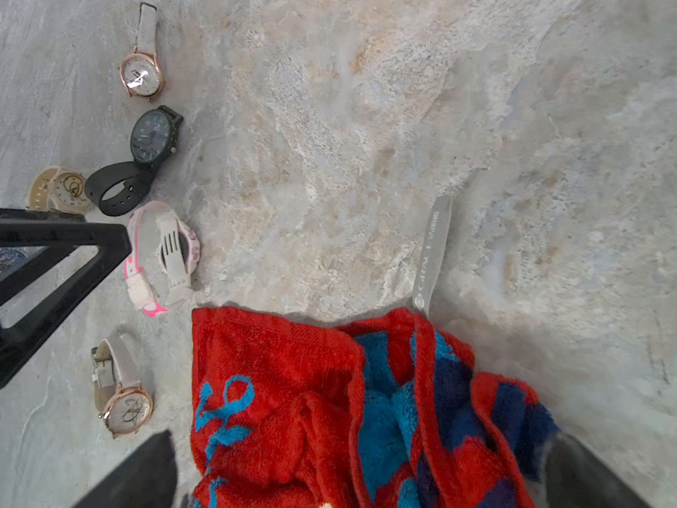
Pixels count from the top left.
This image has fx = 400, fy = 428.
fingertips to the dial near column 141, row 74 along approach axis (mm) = 258
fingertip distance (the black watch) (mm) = 287
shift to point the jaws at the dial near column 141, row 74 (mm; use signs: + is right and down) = -176, -49
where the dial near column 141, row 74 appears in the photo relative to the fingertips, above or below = above
